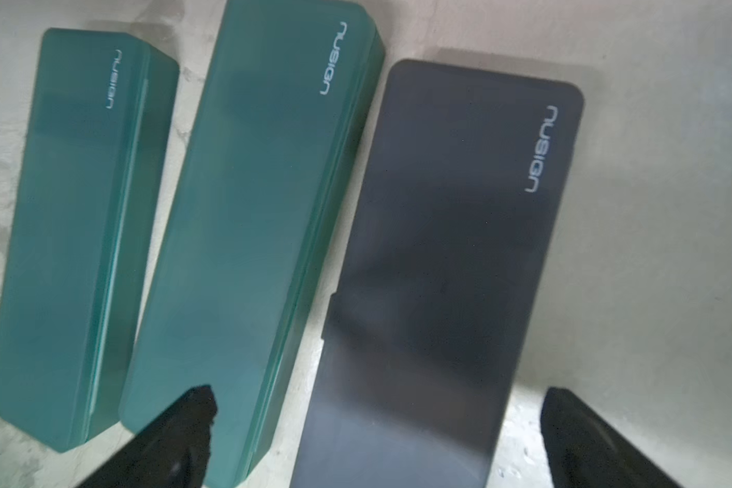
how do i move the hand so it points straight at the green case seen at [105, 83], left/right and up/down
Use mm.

138 mm left / 65 mm up

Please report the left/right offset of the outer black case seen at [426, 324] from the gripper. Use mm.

17 mm right

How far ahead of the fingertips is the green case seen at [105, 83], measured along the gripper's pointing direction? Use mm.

120 mm

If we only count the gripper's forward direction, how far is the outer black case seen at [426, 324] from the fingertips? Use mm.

35 mm

